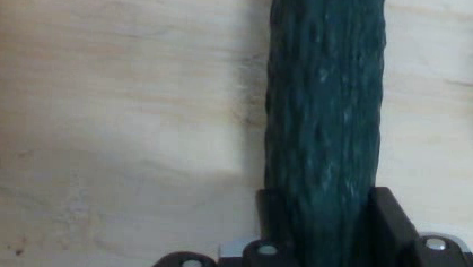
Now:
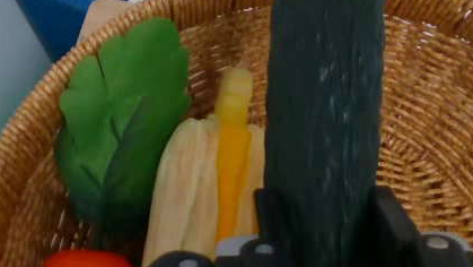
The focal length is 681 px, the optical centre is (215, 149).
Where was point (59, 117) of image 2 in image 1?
out of view
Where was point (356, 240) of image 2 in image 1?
moved
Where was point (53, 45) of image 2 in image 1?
out of view
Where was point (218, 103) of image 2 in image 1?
out of view
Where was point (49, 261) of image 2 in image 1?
out of view
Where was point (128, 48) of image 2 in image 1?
out of view
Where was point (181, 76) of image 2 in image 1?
out of view
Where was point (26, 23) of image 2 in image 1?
out of view
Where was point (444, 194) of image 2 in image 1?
out of view
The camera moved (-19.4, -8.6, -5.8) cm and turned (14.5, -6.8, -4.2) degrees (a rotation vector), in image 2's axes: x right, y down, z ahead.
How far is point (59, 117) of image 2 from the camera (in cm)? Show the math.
Match in image 1: out of view, so can't triangulate
Depth ~ 30.6 cm
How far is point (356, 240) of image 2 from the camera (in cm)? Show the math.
Match in image 1: it moved, so can't triangulate
Depth ~ 17.6 cm
